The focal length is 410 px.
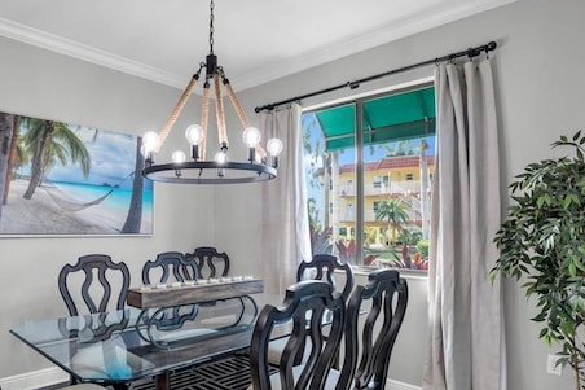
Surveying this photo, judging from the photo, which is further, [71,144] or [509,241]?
[71,144]

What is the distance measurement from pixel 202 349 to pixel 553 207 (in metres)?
1.84

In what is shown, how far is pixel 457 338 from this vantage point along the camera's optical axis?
2731mm

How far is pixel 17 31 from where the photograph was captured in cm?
299

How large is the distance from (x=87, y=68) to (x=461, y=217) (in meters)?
3.18

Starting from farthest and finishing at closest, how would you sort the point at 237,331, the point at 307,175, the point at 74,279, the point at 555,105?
the point at 307,175 → the point at 74,279 → the point at 555,105 → the point at 237,331

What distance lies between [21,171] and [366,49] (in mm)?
2862

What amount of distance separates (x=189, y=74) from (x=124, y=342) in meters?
2.88

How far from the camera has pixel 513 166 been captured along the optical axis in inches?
109

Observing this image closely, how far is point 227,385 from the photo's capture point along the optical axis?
231 cm

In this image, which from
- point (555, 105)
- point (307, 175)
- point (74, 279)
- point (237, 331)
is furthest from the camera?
point (307, 175)

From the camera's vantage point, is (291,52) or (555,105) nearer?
(555,105)

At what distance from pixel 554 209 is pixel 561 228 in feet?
0.58

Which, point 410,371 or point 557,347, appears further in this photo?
point 410,371

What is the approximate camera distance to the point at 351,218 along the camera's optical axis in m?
3.63

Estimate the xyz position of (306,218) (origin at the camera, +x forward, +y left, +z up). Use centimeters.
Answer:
(369, -11, -22)

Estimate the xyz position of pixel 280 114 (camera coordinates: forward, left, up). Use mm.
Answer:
(3874, 128, 732)

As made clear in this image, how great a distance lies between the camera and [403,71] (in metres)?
3.25

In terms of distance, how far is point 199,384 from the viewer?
91.1 inches

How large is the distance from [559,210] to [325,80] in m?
2.15

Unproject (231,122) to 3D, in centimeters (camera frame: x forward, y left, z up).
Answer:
(441, 67, 76)

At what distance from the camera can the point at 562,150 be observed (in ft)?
8.62

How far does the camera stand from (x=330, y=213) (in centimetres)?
375
